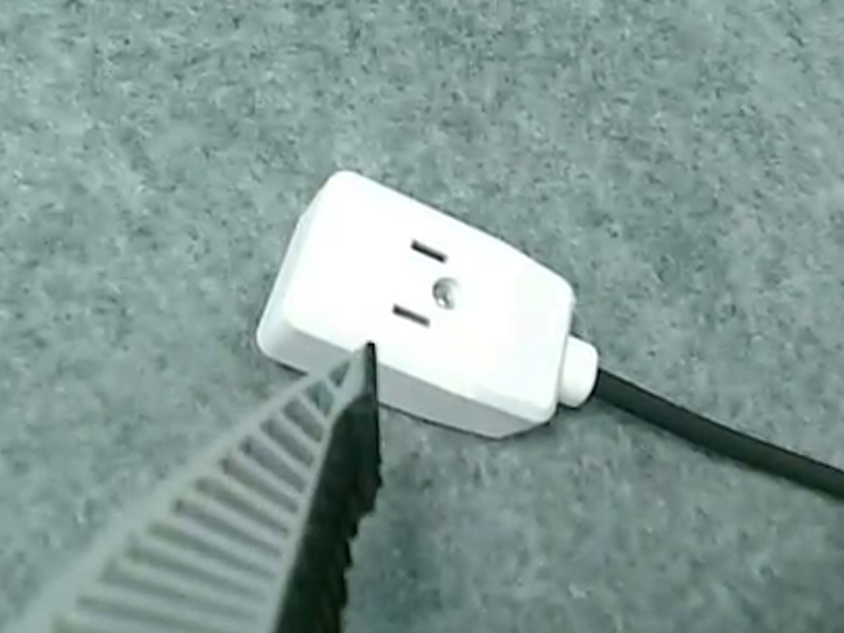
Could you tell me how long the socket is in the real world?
Approx. 6 cm.
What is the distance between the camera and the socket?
Approx. 15 cm.
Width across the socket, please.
Approx. 3 cm.
